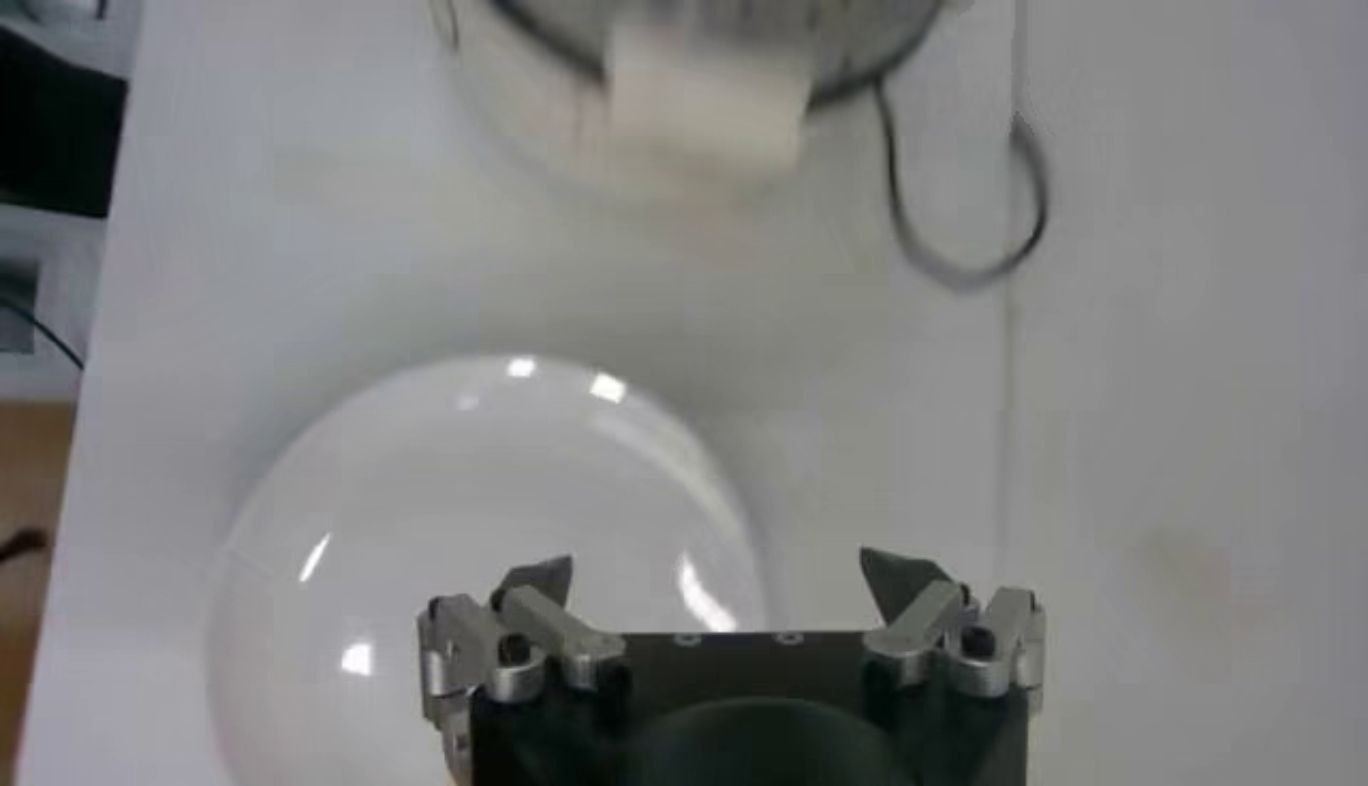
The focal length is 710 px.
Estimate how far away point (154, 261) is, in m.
0.39
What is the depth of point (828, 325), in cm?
49.5
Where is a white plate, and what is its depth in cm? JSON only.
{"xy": [501, 462], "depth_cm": 42.6}
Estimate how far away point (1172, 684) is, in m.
0.54
